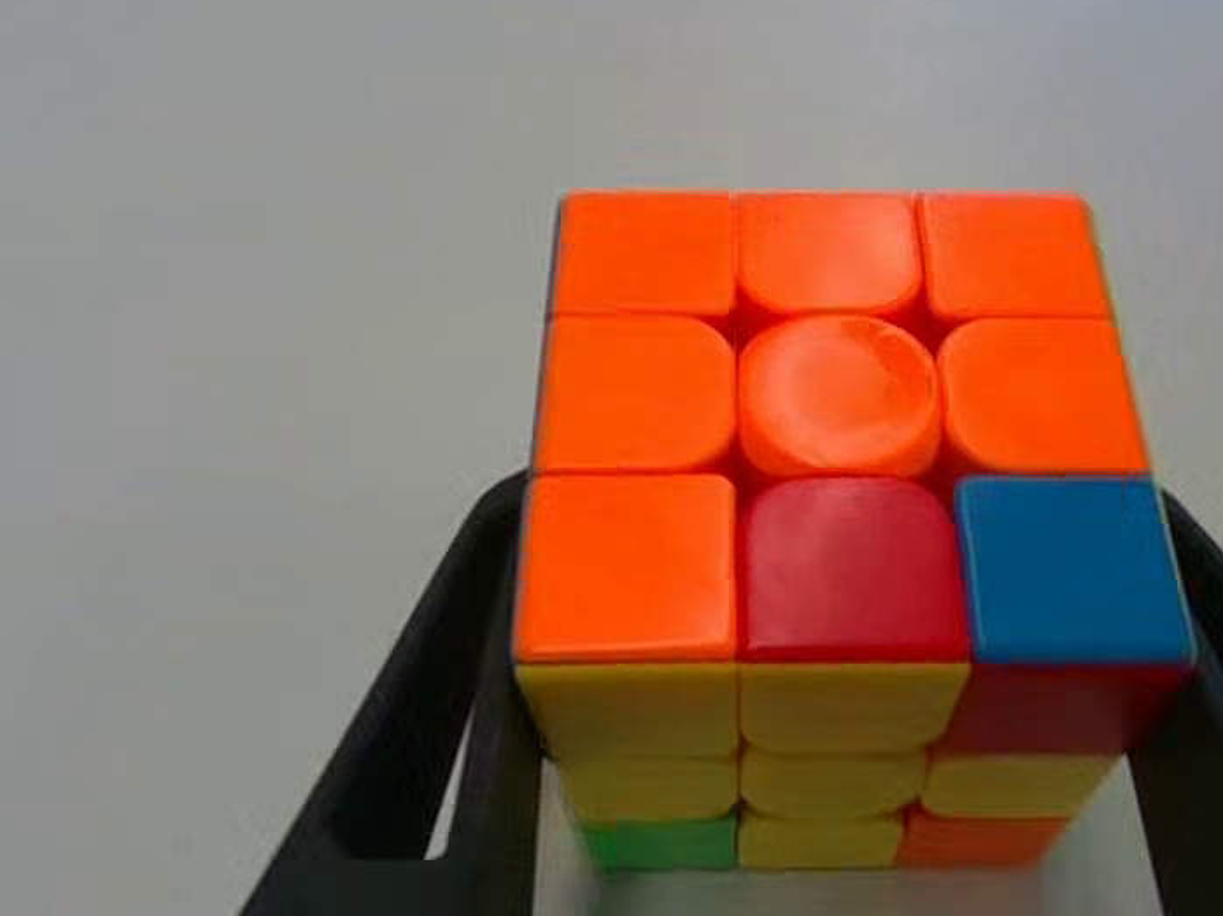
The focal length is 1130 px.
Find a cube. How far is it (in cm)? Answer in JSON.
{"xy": [836, 415], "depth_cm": 10.6}
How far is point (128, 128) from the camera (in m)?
0.22
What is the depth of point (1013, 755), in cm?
11.1
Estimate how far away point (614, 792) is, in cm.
11.9
